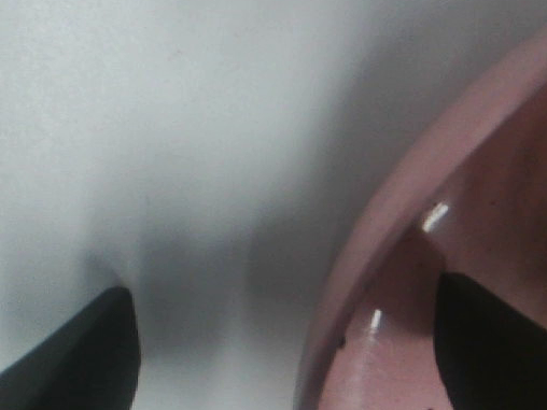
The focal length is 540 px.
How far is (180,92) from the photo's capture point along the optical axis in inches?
3.94

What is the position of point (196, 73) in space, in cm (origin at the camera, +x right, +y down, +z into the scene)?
(-1.4, -2.4, 9.9)

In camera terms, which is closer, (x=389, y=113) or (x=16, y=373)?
(x=16, y=373)

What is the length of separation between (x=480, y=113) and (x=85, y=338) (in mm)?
84

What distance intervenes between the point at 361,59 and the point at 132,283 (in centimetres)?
6.4

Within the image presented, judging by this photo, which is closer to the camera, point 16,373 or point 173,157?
point 16,373

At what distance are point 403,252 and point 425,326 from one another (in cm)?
1.9

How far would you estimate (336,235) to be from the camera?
11.5cm

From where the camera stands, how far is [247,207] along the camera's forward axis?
10.9cm

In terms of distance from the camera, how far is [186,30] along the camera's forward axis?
96 millimetres

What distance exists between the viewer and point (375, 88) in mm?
103

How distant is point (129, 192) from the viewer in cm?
10.6

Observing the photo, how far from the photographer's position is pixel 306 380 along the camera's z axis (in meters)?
0.123

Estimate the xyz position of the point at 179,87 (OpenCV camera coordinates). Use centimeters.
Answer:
(-1.8, -2.2, 10.0)

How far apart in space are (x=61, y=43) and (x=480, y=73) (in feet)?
0.258

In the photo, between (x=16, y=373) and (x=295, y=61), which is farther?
(x=295, y=61)

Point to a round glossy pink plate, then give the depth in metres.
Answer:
(358, 257), 0.113 metres

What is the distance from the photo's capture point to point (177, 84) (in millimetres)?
99
